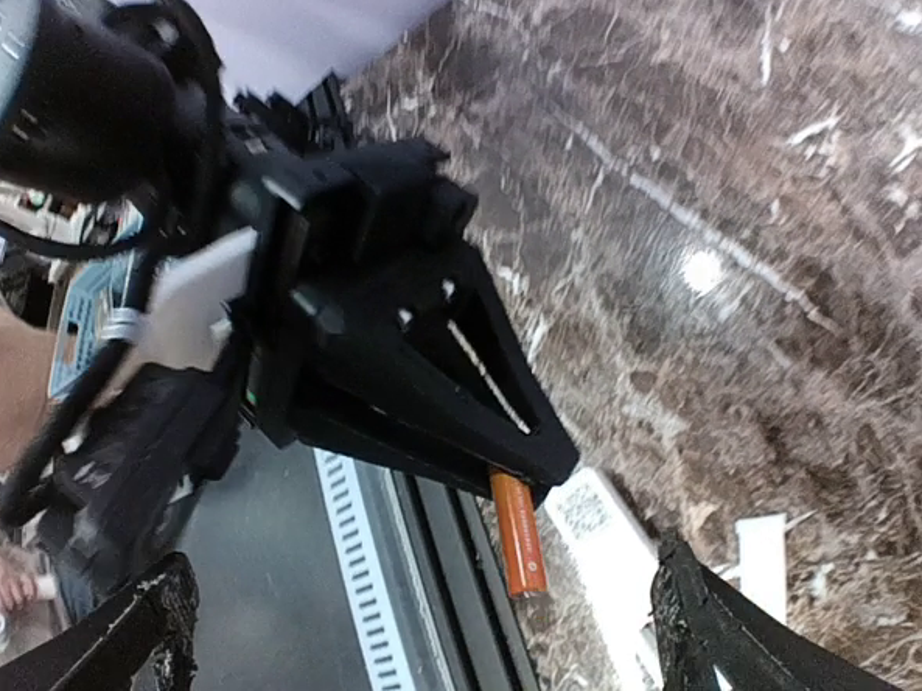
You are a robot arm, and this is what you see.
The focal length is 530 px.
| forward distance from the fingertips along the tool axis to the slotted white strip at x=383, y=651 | 0.13 m |
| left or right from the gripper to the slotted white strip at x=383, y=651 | left |
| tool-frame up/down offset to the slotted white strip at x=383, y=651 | 0.26 m down |
